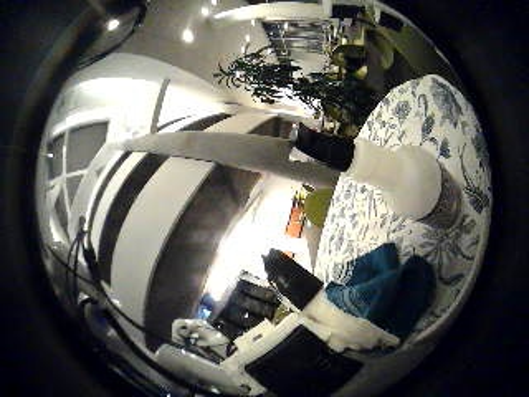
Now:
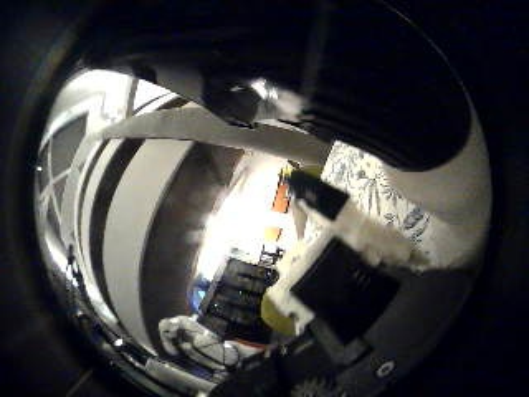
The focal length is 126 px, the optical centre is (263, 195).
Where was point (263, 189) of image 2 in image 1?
[276, 213]
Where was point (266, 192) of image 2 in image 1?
[280, 216]
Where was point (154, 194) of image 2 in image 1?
[175, 207]
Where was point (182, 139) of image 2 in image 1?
[205, 160]
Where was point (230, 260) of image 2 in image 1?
[239, 282]
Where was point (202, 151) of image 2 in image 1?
[222, 172]
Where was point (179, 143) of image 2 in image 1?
[202, 163]
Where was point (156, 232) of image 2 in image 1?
[172, 243]
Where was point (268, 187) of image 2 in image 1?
[281, 212]
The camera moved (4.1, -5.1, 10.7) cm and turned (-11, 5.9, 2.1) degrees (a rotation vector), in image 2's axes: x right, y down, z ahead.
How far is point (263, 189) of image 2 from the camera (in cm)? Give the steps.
Same point in image 1: (276, 213)
Lens distortion: small
Corrected for the turn = (276, 213) rotated by (11, -5.9, -2.1) degrees = (263, 188)
Parallax in y = 188 - 189 = -1 px, too small to triangulate
Depth by eye ≈ 531.2 cm
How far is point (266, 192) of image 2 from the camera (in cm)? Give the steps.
Same point in image 1: (280, 216)
Lens distortion: small
Corrected for the turn = (280, 216) rotated by (11, -5.9, -2.1) degrees = (267, 191)
Parallax in x = 267 - 266 = 1 px, too small to triangulate
Depth by eye ≈ 528.3 cm
